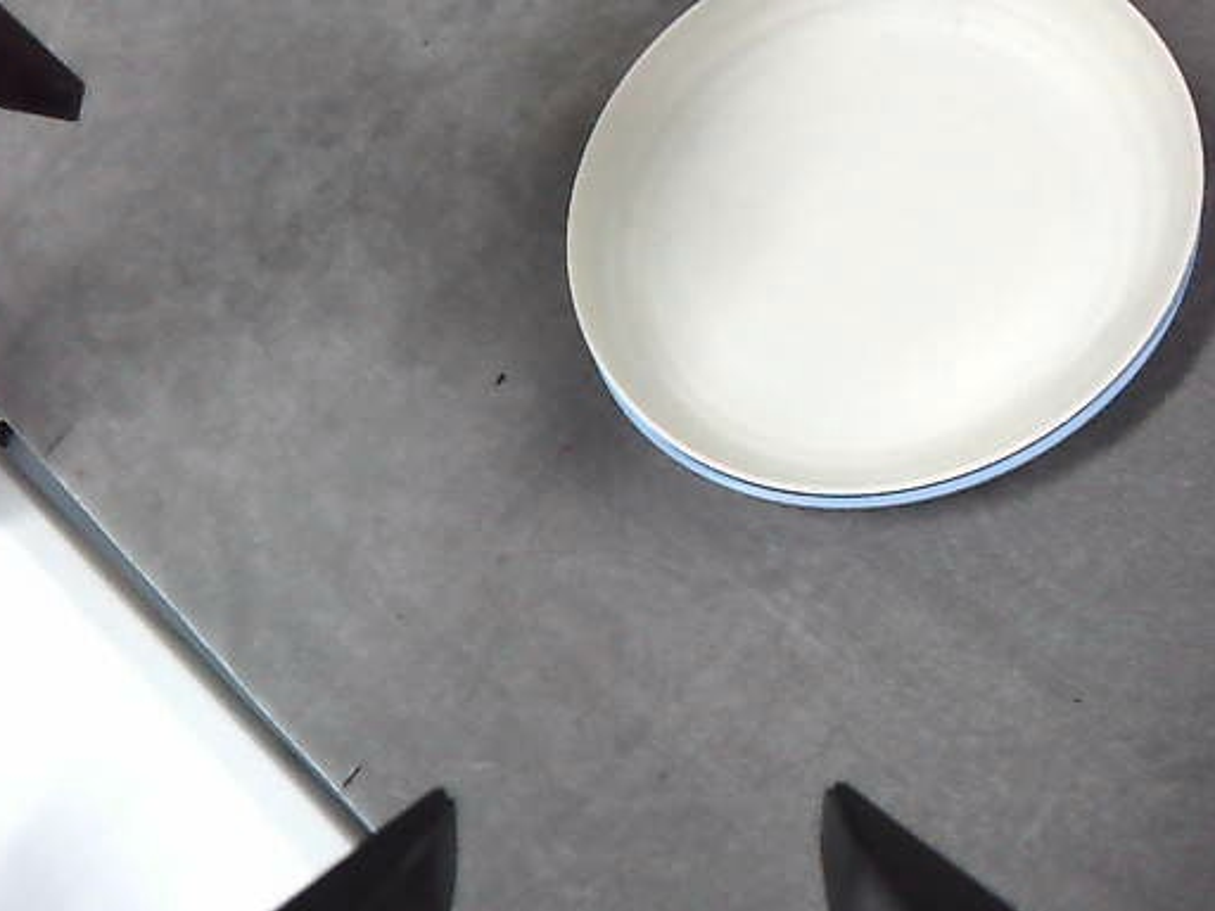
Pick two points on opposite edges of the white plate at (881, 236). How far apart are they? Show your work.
Real span ≈ 19.9 cm
Opposite edges: (568, 252), (1192, 252)
Span in the image = 1192 - 568 = 624 px
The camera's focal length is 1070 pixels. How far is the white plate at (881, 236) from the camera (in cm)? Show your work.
Depth = focal length × real span / span in the image = 1070 × 19.9 / 624 = 34.1 cm
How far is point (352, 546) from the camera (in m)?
0.41
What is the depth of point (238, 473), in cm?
43.7
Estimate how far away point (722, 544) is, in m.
0.36
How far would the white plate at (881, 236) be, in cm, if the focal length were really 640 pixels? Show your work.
Depth = focal length × real span / span in the image = 640 × 19.9 / 624 = 20.4 cm
